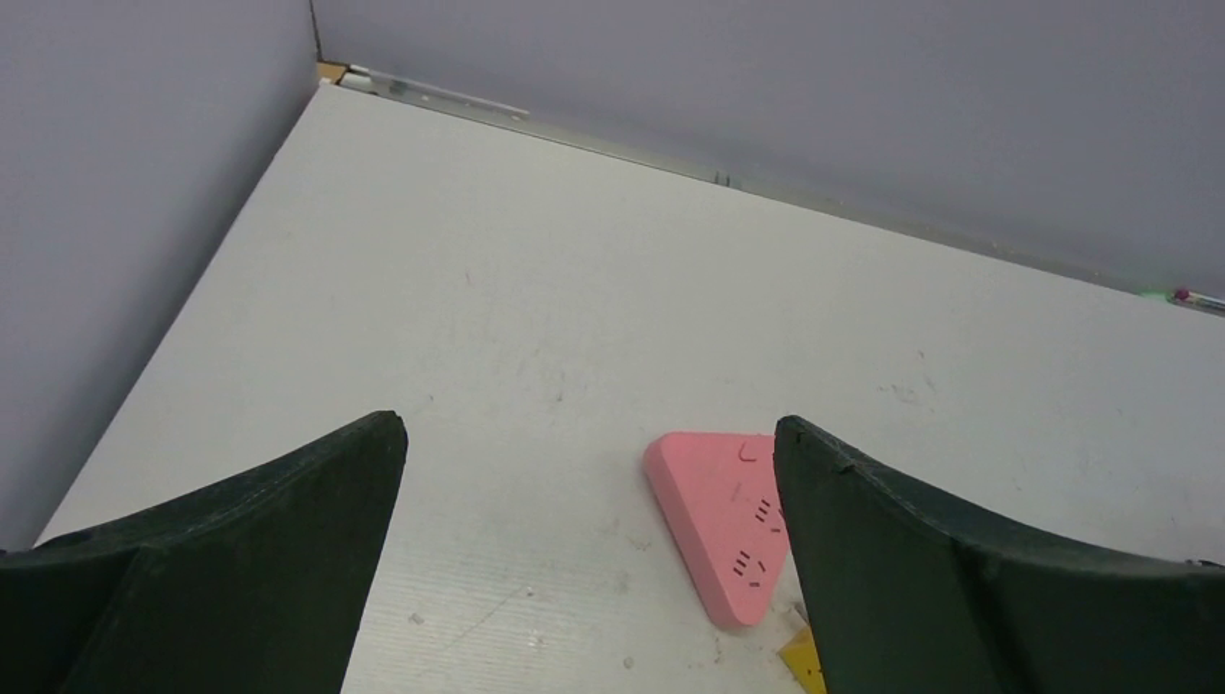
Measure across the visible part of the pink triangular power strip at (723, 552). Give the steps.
Real span ≈ 12.6 cm
Edges: (705, 433), (735, 626)
Span in pixels = sqrt((735 - 705)^2 + (626 - 433)^2) = 195 px
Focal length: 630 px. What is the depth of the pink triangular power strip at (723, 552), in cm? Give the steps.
Depth = focal length * real span / span in pixels = 630 * 12.6 / 195 = 40.7 cm
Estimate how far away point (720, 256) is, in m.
0.599
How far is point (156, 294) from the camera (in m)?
0.472
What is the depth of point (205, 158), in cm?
50.2
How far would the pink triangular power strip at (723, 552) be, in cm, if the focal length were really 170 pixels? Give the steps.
Depth = focal length * real span / span in pixels = 170 * 12.6 / 195 = 11.0 cm
